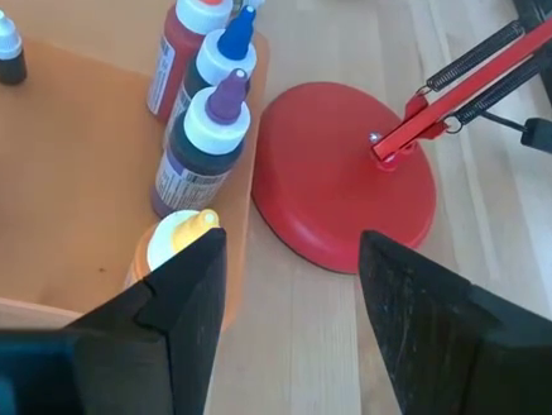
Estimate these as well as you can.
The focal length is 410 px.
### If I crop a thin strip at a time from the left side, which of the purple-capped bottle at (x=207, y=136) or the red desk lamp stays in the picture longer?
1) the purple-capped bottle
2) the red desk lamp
2

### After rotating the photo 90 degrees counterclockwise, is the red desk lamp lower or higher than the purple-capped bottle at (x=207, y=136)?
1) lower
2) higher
2

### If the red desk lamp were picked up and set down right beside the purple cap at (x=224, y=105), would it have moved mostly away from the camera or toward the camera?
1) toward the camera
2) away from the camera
1

